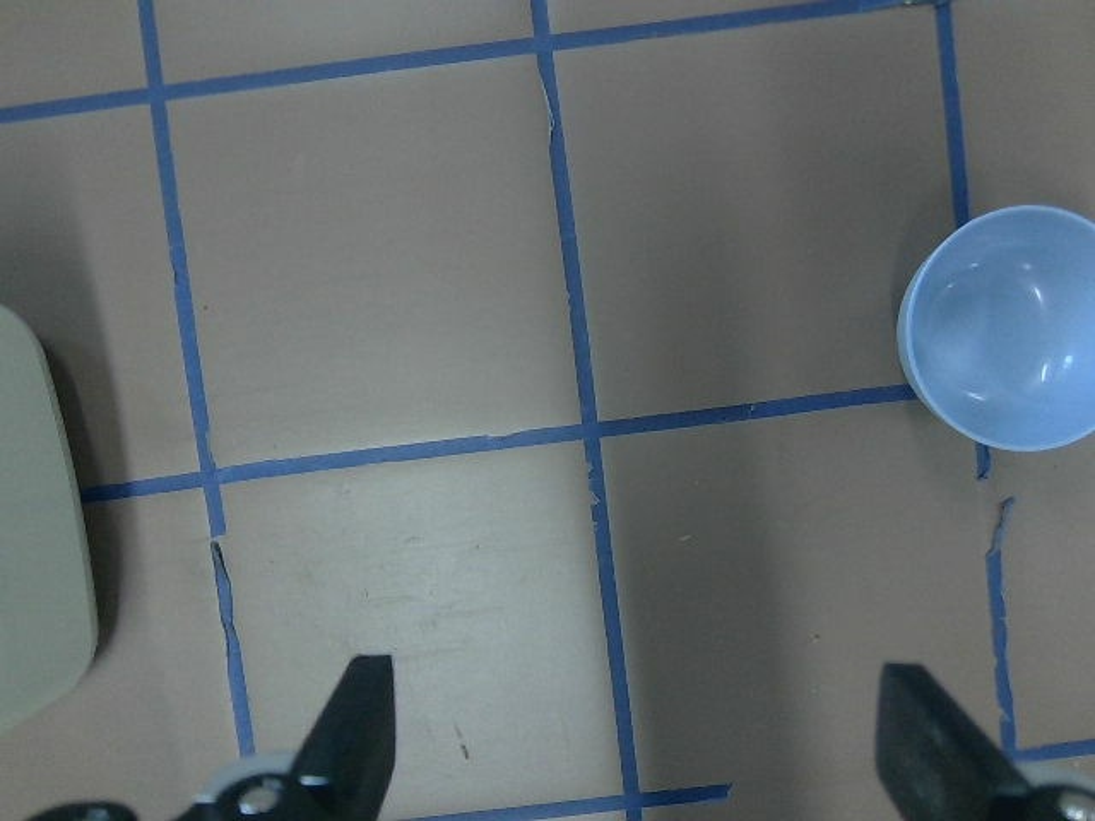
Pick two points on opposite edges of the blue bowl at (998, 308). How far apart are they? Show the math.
Physical span ≈ 13.2 cm
Edge pixels: (996, 211), (996, 447)
Span in pixels = 447 − 211 = 236 px
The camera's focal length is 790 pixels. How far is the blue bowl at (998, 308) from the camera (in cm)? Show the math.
Distance = focal length × physical span ÷ span in pixels = 790 × 13.2 ÷ 236 = 44.2 cm
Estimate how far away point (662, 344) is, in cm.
49.4
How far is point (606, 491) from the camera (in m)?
0.499
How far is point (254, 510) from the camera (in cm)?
50.6
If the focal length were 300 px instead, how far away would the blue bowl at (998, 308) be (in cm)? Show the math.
Distance = focal length × physical span ÷ span in pixels = 300 × 13.2 ÷ 236 = 16.8 cm
